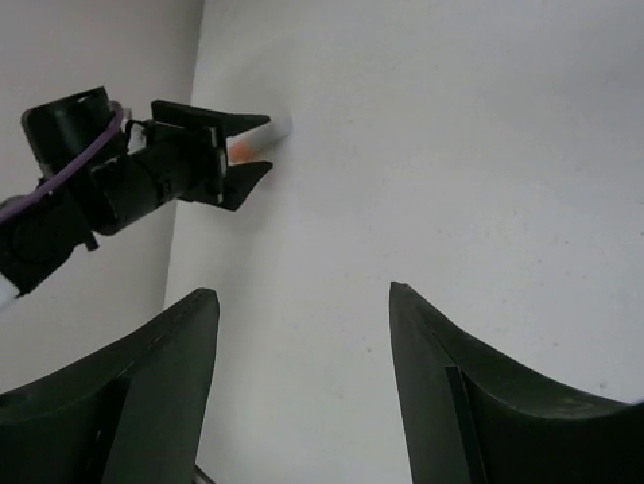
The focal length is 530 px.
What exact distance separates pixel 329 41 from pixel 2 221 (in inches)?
13.84

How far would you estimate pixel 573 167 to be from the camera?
1.090 ft

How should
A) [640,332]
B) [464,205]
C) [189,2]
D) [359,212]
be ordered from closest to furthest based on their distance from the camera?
[640,332] → [464,205] → [359,212] → [189,2]

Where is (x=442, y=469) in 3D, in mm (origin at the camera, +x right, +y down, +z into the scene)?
(19, 36, 86)

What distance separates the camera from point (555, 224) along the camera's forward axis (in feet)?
1.11

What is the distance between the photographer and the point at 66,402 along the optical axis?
71 millimetres

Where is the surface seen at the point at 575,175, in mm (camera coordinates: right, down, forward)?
(159, -41, 330)

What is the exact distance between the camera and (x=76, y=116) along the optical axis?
41.1cm

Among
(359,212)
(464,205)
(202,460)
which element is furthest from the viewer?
(202,460)

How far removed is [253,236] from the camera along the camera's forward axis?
2.066 ft

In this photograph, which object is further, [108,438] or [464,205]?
[464,205]

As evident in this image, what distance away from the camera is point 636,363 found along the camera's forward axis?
0.962 ft

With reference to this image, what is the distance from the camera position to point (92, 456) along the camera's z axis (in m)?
0.07

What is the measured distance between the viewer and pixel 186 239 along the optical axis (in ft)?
2.56

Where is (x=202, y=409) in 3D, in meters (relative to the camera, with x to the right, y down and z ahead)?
(-0.029, 0.040, 0.130)

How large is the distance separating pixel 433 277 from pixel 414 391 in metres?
0.31

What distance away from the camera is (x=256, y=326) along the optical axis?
60.4 centimetres

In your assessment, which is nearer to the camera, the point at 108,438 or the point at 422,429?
the point at 108,438

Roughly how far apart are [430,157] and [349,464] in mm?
271

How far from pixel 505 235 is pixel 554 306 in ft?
0.19

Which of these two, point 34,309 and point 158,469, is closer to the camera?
point 158,469

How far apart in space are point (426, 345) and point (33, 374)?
2.619ft

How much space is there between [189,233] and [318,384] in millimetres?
356
